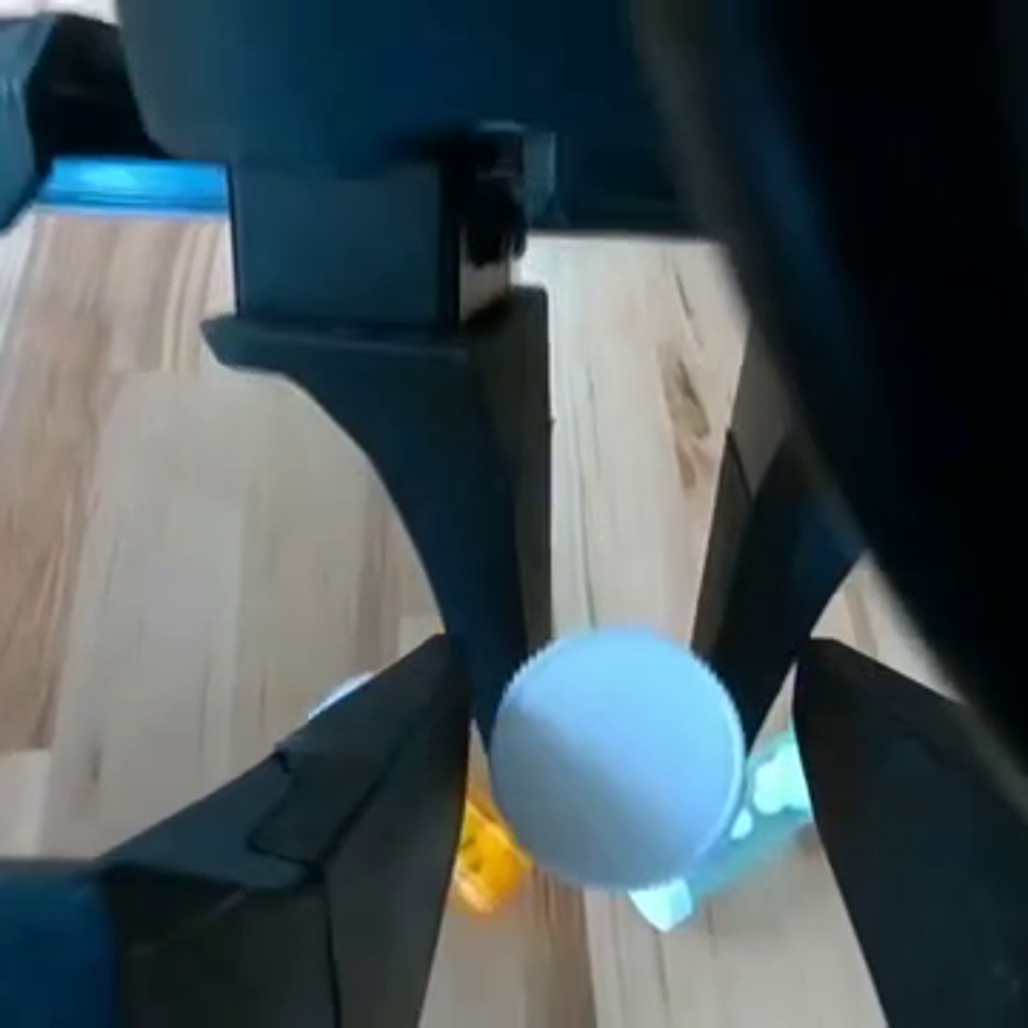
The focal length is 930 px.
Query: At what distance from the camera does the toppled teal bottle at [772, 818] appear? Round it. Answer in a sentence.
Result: The toppled teal bottle at [772, 818] has a depth from the camera of 24 cm.
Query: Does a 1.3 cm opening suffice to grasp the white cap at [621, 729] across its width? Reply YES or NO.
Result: NO
